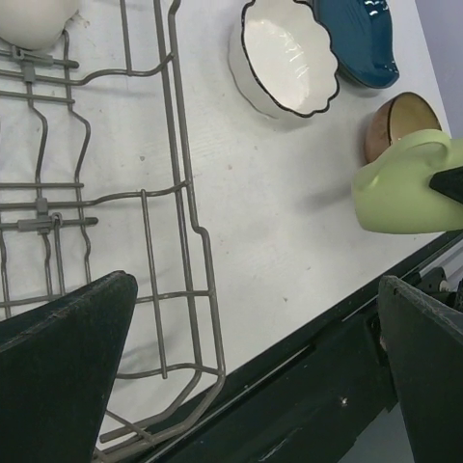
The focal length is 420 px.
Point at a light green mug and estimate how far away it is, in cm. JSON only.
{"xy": [399, 207], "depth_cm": 36.2}
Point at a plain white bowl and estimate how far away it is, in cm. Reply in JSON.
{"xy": [284, 65], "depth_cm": 48.9}
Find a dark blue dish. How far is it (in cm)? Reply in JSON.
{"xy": [357, 23], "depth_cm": 57.0}
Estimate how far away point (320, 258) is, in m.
0.504
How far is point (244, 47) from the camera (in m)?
0.408
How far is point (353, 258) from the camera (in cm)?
54.0
